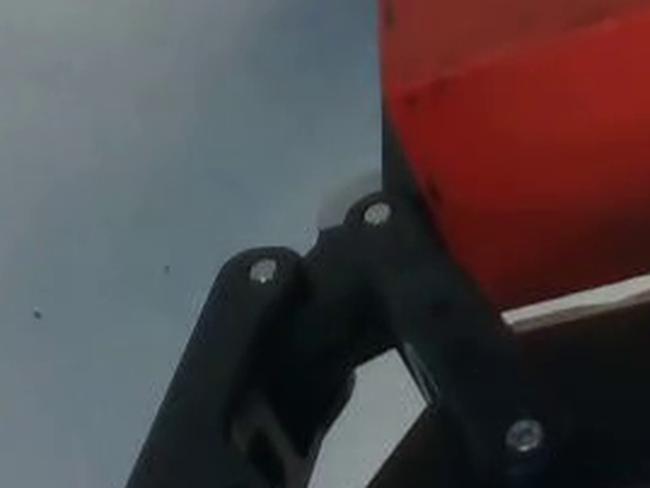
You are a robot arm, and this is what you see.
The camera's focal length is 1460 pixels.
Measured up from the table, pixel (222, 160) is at 0.000 metres.
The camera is 0.270 metres above the table.
